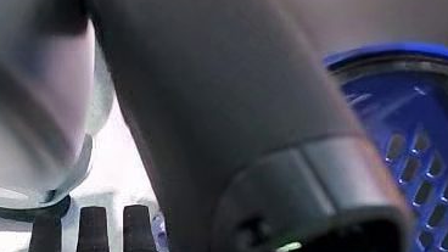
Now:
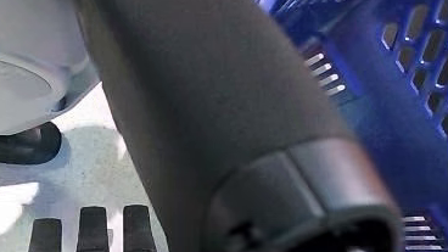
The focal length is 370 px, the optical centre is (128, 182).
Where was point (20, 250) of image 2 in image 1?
out of view
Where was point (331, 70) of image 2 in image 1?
hidden
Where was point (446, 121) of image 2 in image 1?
[423, 236]
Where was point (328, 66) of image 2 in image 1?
hidden
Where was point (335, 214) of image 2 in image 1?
on the gripper
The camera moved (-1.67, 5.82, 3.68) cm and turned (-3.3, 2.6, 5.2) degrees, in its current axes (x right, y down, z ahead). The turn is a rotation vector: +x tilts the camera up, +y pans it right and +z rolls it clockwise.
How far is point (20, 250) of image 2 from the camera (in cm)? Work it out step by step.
In image 1: out of view, so can't triangulate
Depth by eye ≈ 43.5 cm
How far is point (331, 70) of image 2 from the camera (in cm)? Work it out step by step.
In image 1: hidden, so can't triangulate
Depth by eye ≈ 37.4 cm
